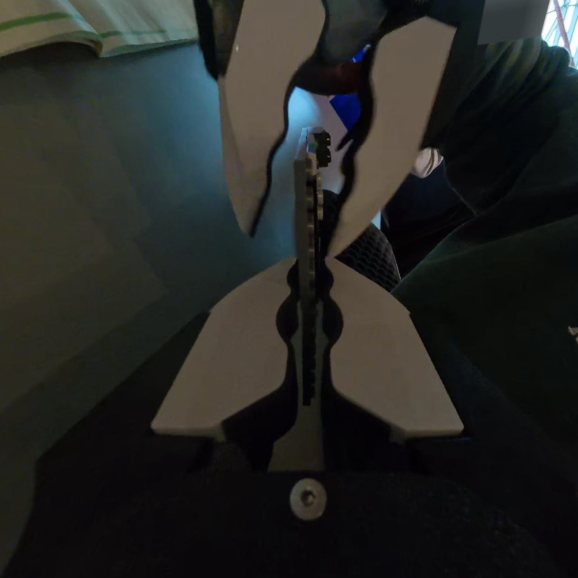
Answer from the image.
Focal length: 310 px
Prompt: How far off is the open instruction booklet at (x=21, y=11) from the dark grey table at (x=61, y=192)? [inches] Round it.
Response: 3 inches

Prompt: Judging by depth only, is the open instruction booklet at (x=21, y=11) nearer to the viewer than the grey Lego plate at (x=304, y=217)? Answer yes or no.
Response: no

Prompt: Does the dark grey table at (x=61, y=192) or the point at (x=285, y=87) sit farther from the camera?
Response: the dark grey table at (x=61, y=192)

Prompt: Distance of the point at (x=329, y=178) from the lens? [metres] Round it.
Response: 0.39 metres

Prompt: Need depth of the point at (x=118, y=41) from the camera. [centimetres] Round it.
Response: 20 centimetres

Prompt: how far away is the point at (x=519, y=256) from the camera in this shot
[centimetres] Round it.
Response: 23 centimetres

